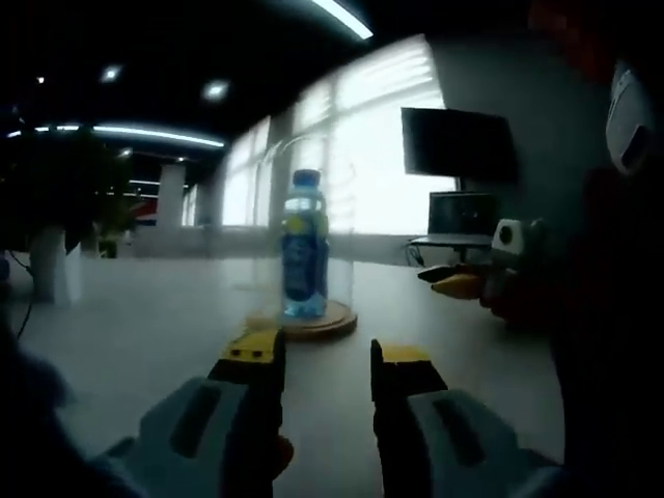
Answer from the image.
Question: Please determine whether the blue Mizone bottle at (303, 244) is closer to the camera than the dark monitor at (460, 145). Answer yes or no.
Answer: Yes

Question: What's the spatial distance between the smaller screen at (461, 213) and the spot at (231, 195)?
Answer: Roughly 381.1 cm

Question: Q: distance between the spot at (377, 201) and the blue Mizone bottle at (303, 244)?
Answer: Roughly 150.5 cm

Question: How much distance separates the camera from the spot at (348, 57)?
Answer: Roughly 191.7 cm

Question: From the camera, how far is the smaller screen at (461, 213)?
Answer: Roughly 100.2 cm

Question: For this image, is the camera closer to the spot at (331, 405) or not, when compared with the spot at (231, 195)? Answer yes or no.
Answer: Yes

